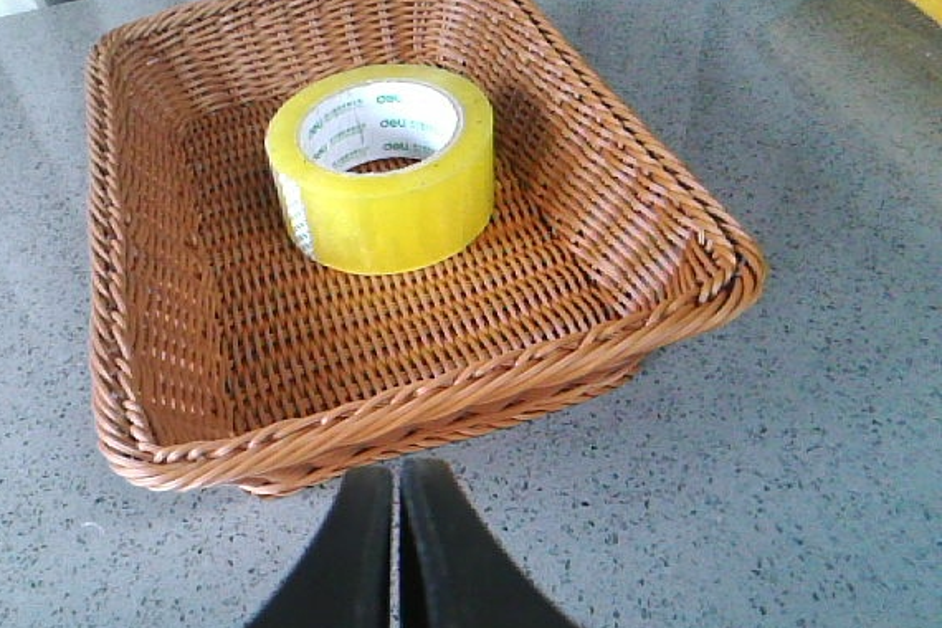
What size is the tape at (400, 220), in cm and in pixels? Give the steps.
Actual span ≈ 10.2 cm
Opposite edges: (271, 169), (493, 169)
Apparent span = 493 - 271 = 222 px
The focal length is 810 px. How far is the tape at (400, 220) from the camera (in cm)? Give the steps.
Distance = focal length × actual span / apparent span = 810 × 10.2 / 222 = 37.2 cm
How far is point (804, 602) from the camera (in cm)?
27.1
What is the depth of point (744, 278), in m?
0.286
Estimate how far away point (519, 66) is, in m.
0.433
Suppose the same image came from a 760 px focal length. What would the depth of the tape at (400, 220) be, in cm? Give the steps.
Distance = focal length × actual span / apparent span = 760 × 10.2 / 222 = 34.9 cm
